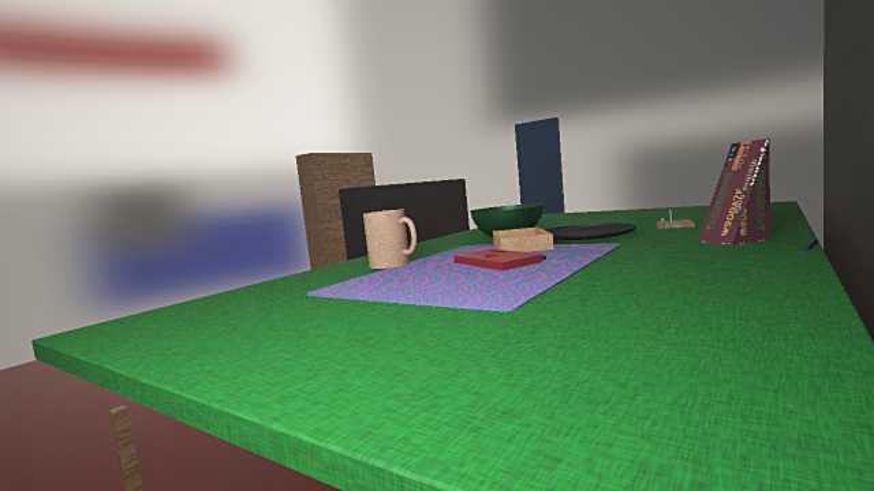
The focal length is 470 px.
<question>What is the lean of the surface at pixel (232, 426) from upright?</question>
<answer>0°</answer>
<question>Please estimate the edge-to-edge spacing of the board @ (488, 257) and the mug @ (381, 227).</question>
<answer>3 inches</answer>
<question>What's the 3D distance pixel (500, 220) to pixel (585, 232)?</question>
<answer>8 inches</answer>
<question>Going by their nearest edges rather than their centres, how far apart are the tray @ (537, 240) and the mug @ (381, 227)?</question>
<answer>6 inches</answer>
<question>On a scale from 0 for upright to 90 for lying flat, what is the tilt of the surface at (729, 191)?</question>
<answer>25°</answer>
